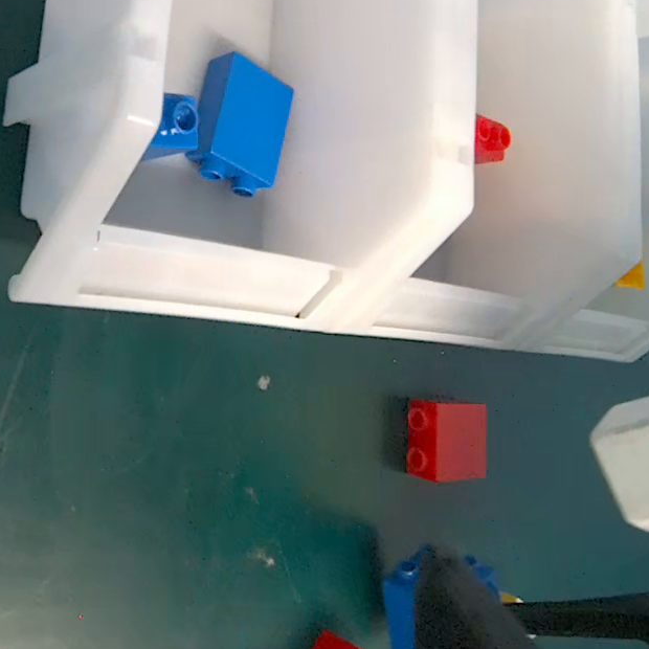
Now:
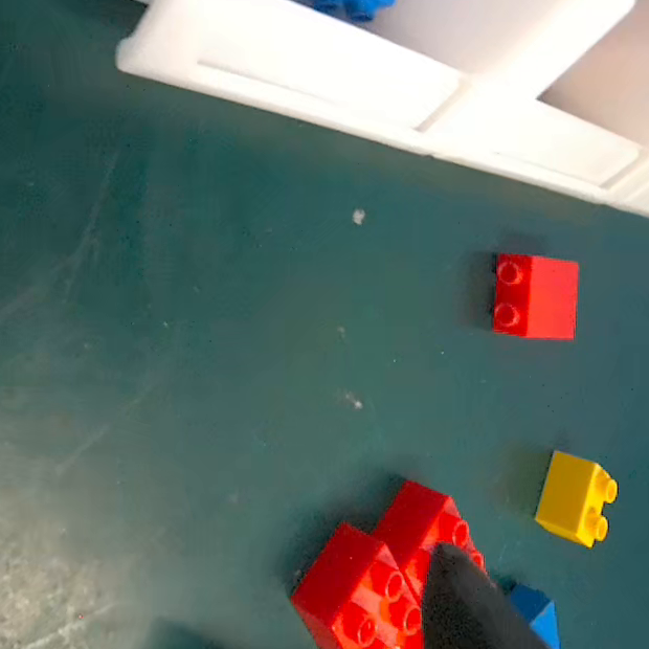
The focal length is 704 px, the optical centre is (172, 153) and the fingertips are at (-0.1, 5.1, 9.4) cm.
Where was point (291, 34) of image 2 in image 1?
[165, 257]
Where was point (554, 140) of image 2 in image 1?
[434, 307]
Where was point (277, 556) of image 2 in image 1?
out of view
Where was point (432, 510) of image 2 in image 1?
out of view
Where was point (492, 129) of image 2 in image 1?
[370, 307]
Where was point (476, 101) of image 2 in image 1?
[349, 289]
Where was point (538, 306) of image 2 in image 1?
[445, 449]
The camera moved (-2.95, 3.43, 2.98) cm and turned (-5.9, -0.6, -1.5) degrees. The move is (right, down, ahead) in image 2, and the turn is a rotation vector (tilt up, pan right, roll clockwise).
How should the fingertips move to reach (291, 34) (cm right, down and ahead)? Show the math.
Match in image 1: (165, 257)
Lens distortion: small, but non-square pixels can throw off triangulation
Estimated depth: about 17.3 cm
Right of the camera: about 2.9 cm
Down from the camera: about -2.7 cm
From the fingertips = (right, down, depth) - fingertips = (2.9, -2.7, 17.3) - (-0.1, 5.1, 9.4) = (3.0, -7.8, 7.9) cm
Would the fingertips close on that exact spot? no
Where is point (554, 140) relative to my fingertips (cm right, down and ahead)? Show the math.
Match in image 1: (434, 307)
Lens distortion: small
With the camera's turn undone = (434, 307) rotated by (5.9, 0.6, 1.5) degrees = (435, 240)
Parallax in x = 435 - 554 = -119 px
Pixels from centre = 435 - 172 = 263 px
Depth = (focal length * move right - pixels from centre * move ahead) / parallax = (704 * (-2.95) - 263 * 2.98) / (-119) = (-2076.8 - 783.74) / (-119) = -2860.54 / (-119) = 24.0 cm
Right of the camera = (x - centre x) * depth / focal length = (554 - 172) * 24.0 / 704 = 13.0 cm
Down from the camera = (y - centre y) * depth / focal length = (140 - 153) * 24.0 / 704 = -0.4 cm
From the fingertips = (right, down, depth) - fingertips = (13.0, -0.4, 24.0) - (-0.1, 5.1, 9.4) = (13.1, -5.5, 14.6) cm
Would the fingertips close on that exact spot? no
